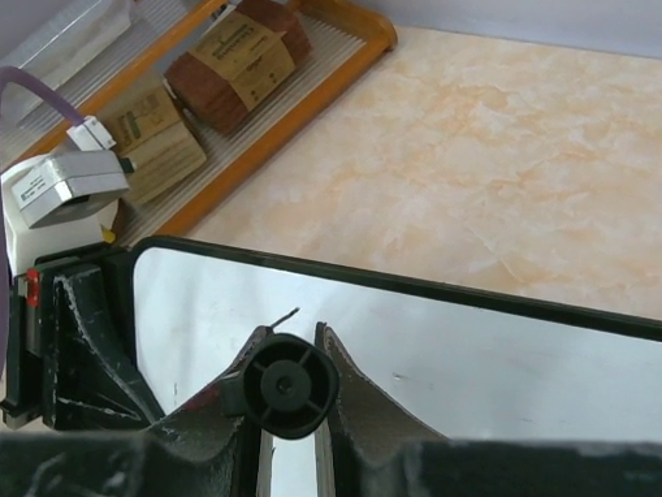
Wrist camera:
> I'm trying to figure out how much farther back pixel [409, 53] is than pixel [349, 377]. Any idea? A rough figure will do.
482 millimetres.
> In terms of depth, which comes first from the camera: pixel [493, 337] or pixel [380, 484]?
Pixel [380, 484].
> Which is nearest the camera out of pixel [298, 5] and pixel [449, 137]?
Pixel [449, 137].
